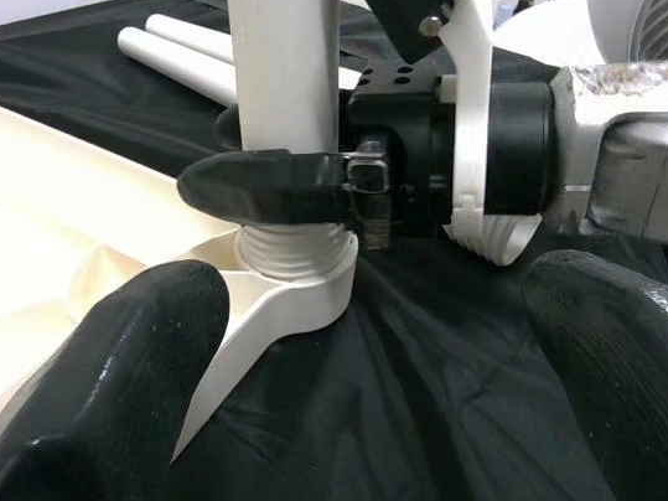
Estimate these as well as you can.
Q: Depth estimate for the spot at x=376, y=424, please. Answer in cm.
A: 19.8
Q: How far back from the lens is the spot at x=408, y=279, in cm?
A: 25.4
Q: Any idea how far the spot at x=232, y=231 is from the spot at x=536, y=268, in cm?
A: 14.9
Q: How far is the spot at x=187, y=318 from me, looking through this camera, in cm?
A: 8.2
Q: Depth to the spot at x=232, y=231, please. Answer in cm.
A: 21.9
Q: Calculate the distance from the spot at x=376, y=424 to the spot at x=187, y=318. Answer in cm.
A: 13.5
